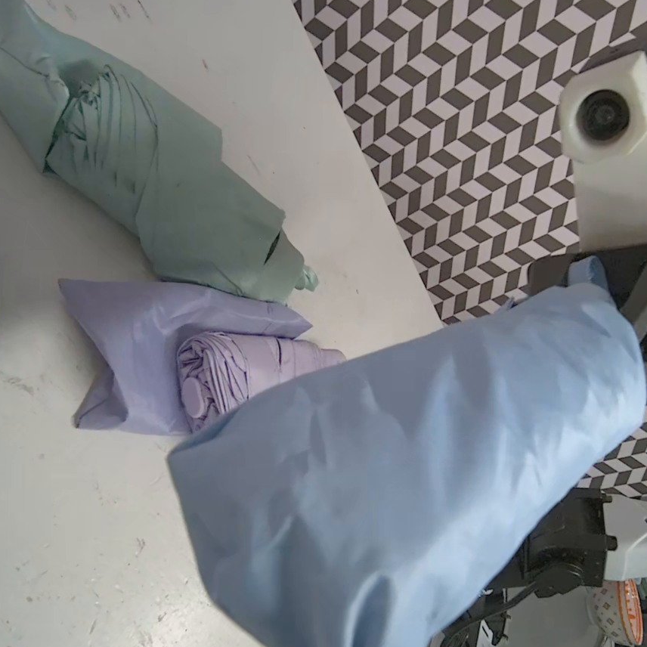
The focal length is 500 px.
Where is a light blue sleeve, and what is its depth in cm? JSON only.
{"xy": [418, 473], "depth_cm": 10.3}
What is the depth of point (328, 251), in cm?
49.0
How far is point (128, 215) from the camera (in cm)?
29.0
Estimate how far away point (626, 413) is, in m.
0.158
